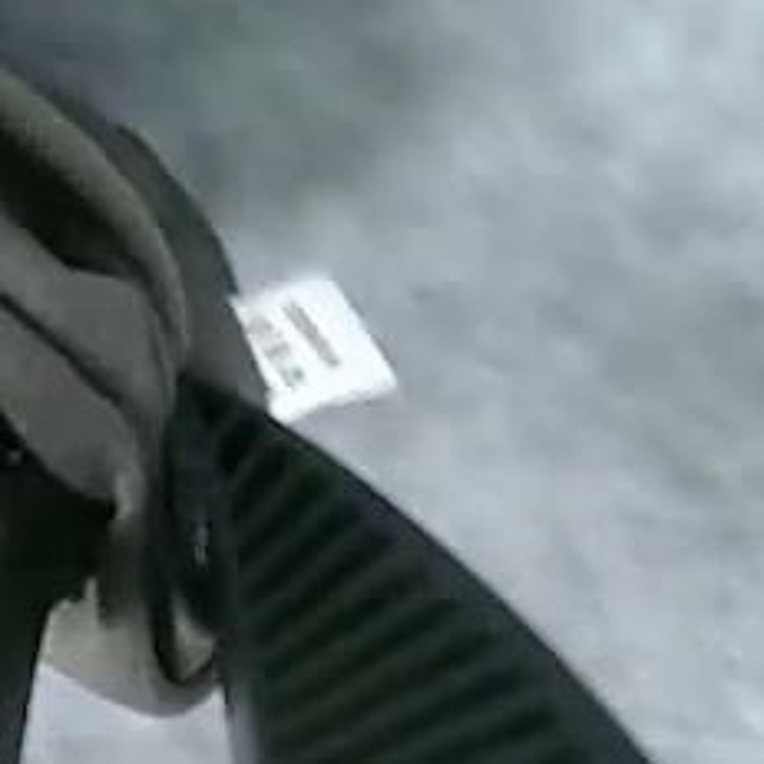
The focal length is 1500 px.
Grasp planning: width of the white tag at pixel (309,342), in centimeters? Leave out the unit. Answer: 1.5
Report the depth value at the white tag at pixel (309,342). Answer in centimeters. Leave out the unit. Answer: 19.8
